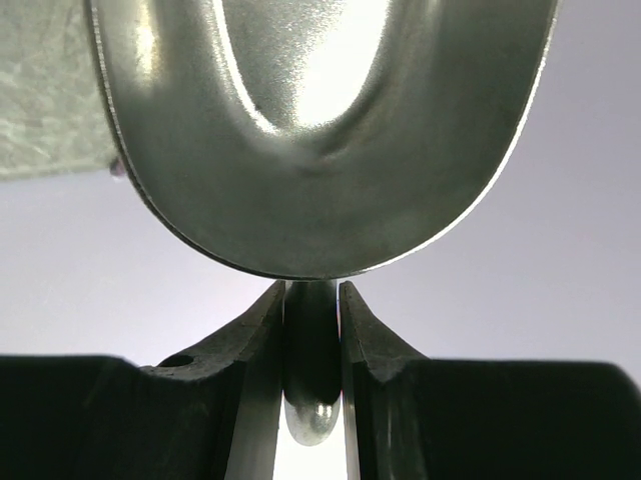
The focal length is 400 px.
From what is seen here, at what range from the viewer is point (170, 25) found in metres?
0.078

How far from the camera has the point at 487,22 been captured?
8.9cm

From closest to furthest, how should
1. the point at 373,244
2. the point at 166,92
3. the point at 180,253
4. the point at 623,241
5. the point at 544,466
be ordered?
the point at 544,466
the point at 166,92
the point at 373,244
the point at 623,241
the point at 180,253

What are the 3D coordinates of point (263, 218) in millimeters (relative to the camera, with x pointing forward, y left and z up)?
(99, 16, 5)

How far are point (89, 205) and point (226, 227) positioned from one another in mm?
588

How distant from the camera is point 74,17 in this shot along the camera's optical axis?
0.268 meters

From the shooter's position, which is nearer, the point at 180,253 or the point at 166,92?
the point at 166,92

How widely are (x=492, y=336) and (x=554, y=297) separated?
12.8 centimetres

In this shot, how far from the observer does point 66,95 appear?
1.149 ft

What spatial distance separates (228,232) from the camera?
9.2cm

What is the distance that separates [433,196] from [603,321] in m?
0.643

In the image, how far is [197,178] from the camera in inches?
3.50

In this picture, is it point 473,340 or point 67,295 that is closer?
point 67,295

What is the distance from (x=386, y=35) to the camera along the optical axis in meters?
0.098

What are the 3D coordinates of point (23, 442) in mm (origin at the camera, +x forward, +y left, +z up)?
(30, 23, -16)

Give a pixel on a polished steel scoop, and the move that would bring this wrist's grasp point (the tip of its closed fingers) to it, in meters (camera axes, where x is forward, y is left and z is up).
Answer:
[321, 130], offset (-0.039, -0.003, 0.049)

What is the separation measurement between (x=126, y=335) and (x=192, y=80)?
56.7cm

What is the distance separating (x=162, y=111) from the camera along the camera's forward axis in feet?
0.265
